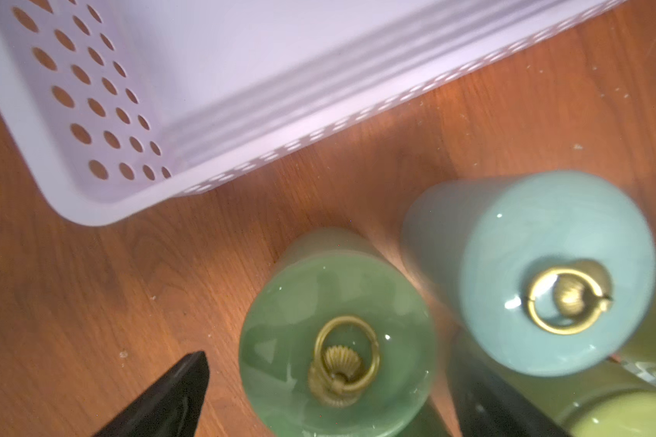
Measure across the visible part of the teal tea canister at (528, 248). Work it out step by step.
Physical span ≈ 7.5 cm
Opposite edges: (521, 176), (541, 376)
Span in the image = sqrt((541 - 521)^2 + (376 - 176)^2) = 201 px
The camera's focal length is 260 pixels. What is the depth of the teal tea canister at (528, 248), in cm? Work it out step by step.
Distance from the camera = focal length * physical span / span in the image = 260 * 7.5 / 201 = 9.7 cm
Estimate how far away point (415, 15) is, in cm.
17.2
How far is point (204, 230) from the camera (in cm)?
18.0
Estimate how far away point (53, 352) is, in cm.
18.3
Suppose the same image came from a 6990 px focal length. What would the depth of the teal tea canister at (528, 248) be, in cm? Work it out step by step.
Distance from the camera = focal length * physical span / span in the image = 6990 * 7.5 / 201 = 260.8 cm
